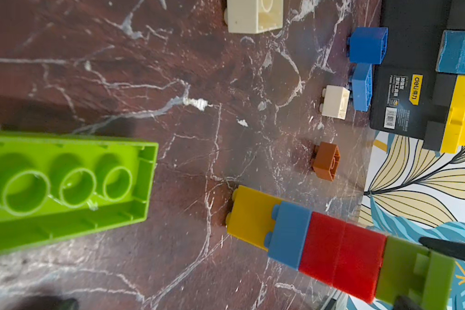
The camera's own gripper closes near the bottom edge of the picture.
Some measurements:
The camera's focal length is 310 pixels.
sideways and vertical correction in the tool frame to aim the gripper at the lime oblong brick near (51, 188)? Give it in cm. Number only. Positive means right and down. -6.0, -2.7
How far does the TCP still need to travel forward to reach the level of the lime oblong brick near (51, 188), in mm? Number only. 21
